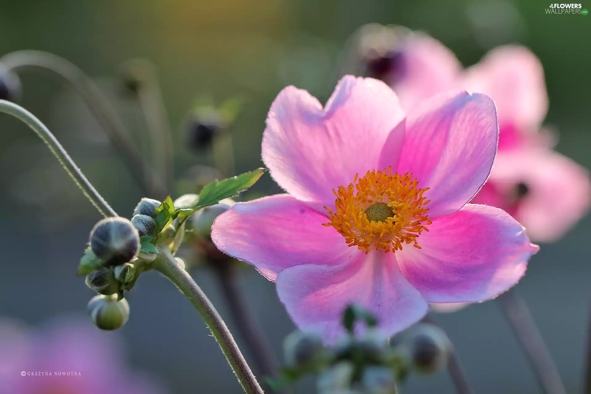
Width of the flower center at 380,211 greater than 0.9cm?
yes

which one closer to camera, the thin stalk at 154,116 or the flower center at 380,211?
the flower center

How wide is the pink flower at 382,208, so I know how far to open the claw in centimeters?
roughly 6.1cm

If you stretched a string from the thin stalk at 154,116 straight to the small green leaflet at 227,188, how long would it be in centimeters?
roughly 12.0cm

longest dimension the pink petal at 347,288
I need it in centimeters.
roughly 2.8cm

